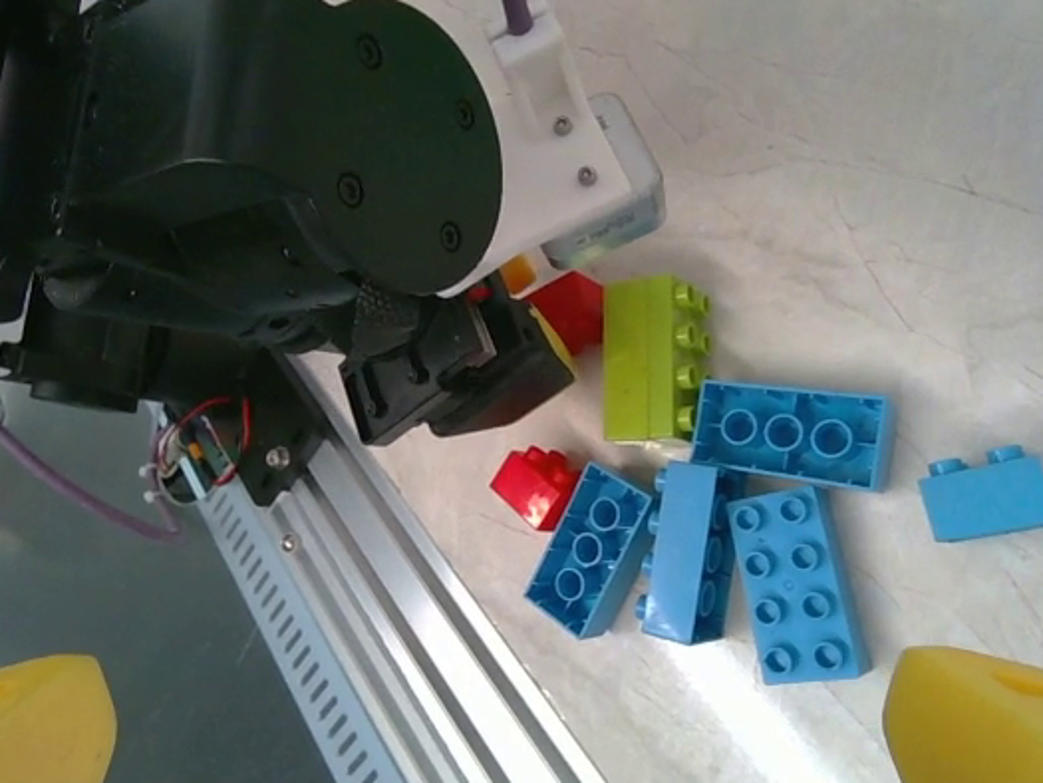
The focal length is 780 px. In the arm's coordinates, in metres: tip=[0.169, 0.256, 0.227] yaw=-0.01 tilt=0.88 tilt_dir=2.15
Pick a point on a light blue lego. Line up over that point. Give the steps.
Light blue lego: pixel (1002, 495)
Where the gripper would land: (844, 620)
Offset right in the image: about 0.050 m
Offset up in the image: about 0.036 m
Image right, in the arm's axes = (cos(yaw), sin(yaw)) = (cos(-0.01), sin(-0.01)) = (1.000, -0.010)
Image up, in the arm's axes = (-sin(yaw), cos(yaw)) = (0.010, 1.000)
Move = offset right * image right + offset up * image up = 0.050 * (1.000, -0.010) + 0.036 * (0.010, 1.000) = (0.050, 0.035) m
Target = tip + move = (0.169, 0.256) + (0.050, 0.035) = (0.219, 0.291) m
Distance to move = sqrt(0.050^2 + 0.035^2) = 0.061 m
Lined up to begin with (within 0.02 m)? 0.061 >= 0.02, so no
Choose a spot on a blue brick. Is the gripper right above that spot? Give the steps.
Blue brick: pixel (807, 632)
Where the gripper would land: (844, 620)
Offset right in the image: about -0.012 m
Offset up in the image: about -0.004 m
Image right, in the arm's axes = (cos(yaw), sin(yaw)) = (cos(-0.01), sin(-0.01)) = (1.000, -0.010)
Image up, in the arm's axes = (-sin(yaw), cos(yaw)) = (0.010, 1.000)
Move = offset right * image right + offset up * image up = -0.012 * (1.000, -0.010) + (-0.004) * (0.010, 1.000) = (-0.012, -0.004) m
Target = tip + move = (0.169, 0.256) + (-0.012, -0.004) = (0.157, 0.252) m
Distance to move = sqrt((-0.012)^2 + (-0.004)^2) = 0.013 m
Lined up (within 0.02 m)? 0.013 < 0.02, so yes
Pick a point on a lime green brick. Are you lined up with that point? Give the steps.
Lime green brick: pixel (654, 316)
Where the gripper would land: (844, 620)
Offset right in the image: about -0.053 m
Offset up in the image: about 0.112 m
Image right, in the arm's axes = (cos(yaw), sin(yaw)) = (cos(-0.01), sin(-0.01)) = (1.000, -0.010)
Image up, in the arm's axes = (-sin(yaw), cos(yaw)) = (0.010, 1.000)
Move = offset right * image right + offset up * image up = -0.053 * (1.000, -0.010) + 0.112 * (0.010, 1.000) = (-0.052, 0.113) m
Target = tip + move = (0.169, 0.256) + (-0.052, 0.113) = (0.117, 0.369) m
Distance to move = sqrt((-0.052)^2 + 0.113^2) = 0.124 m
Lined up (within 0.02 m)? 0.124 >= 0.02, so no
